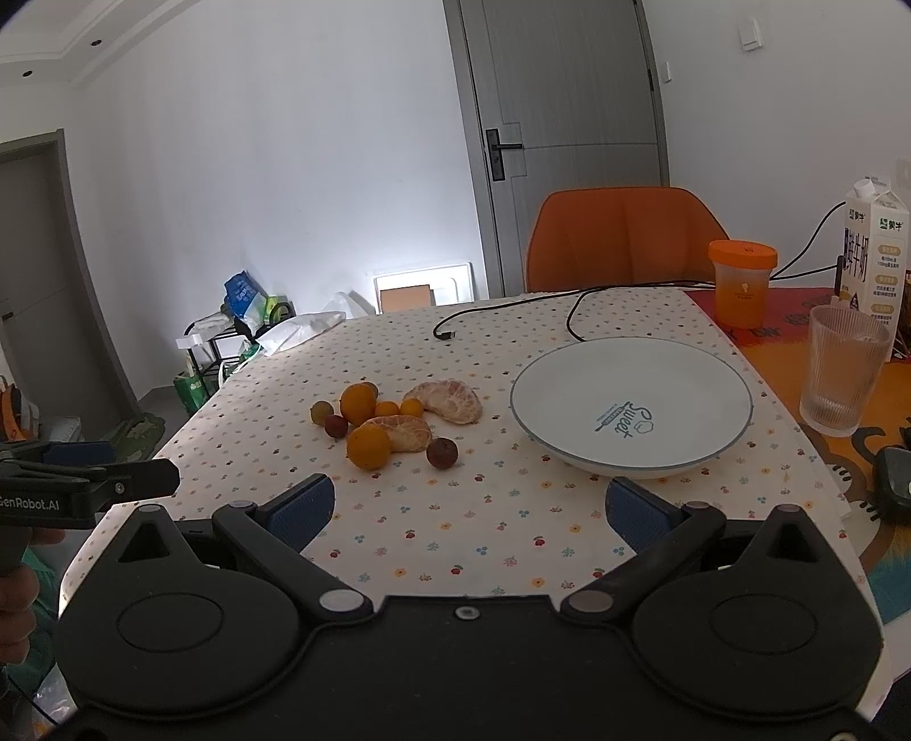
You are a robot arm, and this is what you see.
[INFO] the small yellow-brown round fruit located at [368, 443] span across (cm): 4
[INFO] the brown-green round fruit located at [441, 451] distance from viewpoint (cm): 34
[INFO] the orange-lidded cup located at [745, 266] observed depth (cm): 44
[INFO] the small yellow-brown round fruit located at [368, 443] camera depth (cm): 34
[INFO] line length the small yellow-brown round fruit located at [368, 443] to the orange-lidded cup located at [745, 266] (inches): 19
